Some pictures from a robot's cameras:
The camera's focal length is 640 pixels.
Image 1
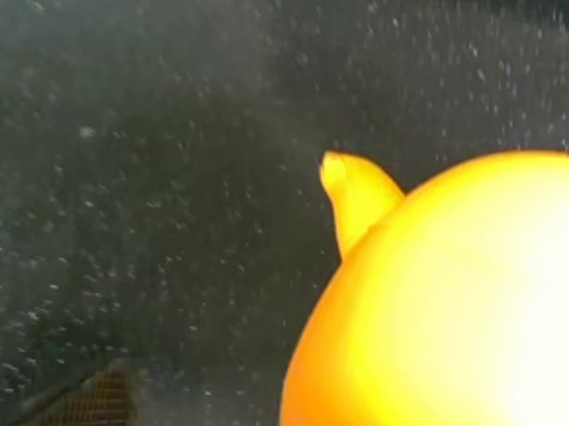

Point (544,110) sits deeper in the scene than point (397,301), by 12 cm.
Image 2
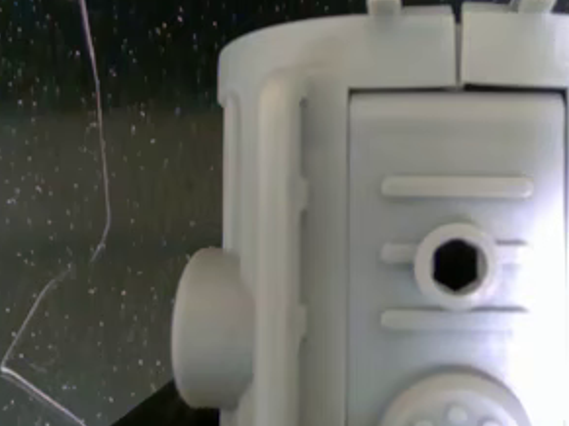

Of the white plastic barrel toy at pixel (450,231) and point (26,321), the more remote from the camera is point (26,321).
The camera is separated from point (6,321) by 13 cm.
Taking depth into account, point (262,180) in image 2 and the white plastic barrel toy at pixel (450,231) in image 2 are 2 cm apart.
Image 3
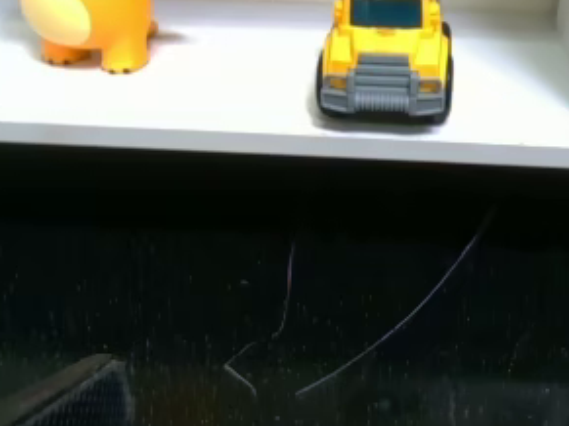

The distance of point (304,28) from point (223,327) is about 20 cm.
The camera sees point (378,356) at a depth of 30 cm.
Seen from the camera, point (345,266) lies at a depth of 36 cm.
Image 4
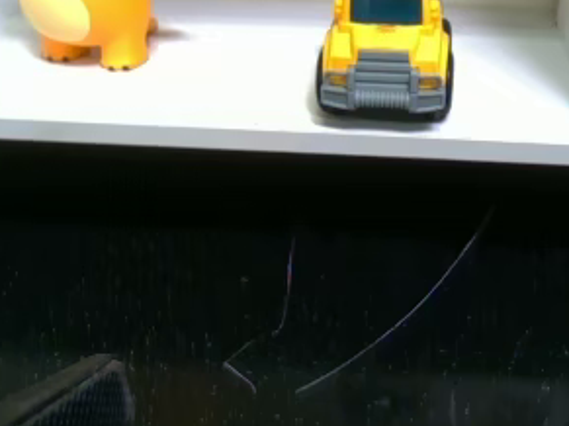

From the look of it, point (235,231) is 39 cm from the camera.
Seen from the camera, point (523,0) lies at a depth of 43 cm.
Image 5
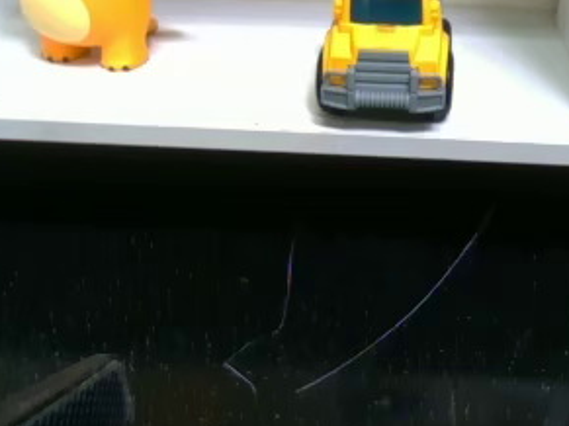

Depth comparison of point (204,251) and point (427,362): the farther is point (204,251).
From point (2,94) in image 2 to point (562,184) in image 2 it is 11 cm.
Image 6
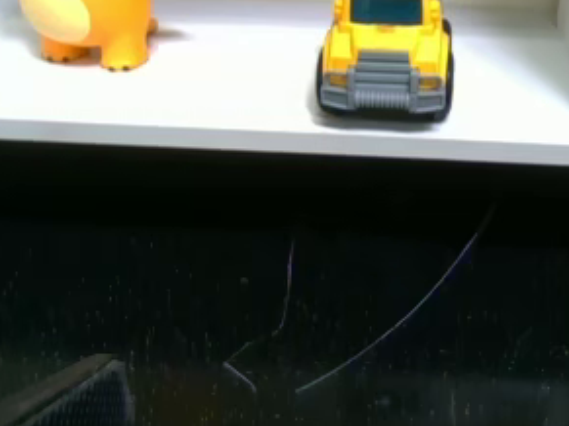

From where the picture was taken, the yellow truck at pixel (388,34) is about 27 cm away.
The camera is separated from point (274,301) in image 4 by 34 cm.
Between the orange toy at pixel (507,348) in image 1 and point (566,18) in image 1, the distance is 18 cm.
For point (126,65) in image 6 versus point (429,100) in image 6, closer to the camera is point (429,100) in image 6.
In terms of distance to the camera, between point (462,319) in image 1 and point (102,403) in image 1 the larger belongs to point (102,403) in image 1.
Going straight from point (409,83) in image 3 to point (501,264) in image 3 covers 14 cm.
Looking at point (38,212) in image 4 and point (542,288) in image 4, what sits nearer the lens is point (542,288) in image 4.
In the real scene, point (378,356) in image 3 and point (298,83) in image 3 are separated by 15 cm, point to point.
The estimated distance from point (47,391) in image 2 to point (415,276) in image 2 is 9 cm.
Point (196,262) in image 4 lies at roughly 37 cm from the camera.
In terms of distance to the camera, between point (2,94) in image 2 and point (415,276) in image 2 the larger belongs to point (2,94) in image 2.
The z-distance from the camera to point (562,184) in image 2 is 6 cm.
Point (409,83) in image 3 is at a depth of 27 cm.
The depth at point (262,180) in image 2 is 7 cm.
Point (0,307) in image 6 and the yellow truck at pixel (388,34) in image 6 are 24 cm apart.
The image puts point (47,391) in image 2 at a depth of 12 cm.
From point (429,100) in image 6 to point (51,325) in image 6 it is 22 cm.
